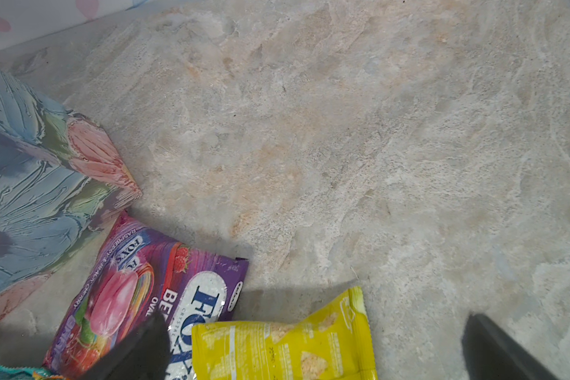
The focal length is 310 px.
Query: If things can only be pushed rightward in the camera's view, which of the yellow pouch or the packet seen at [151, 273] should be pushed to widen the gap between them?
1) the yellow pouch
2) the packet
Result: 1) the yellow pouch
Query: Which way, rightward or leftward in the camera's view, must the yellow pouch be slid to knock into the packet seen at [151, 273]?
1) rightward
2) leftward
Result: 2) leftward
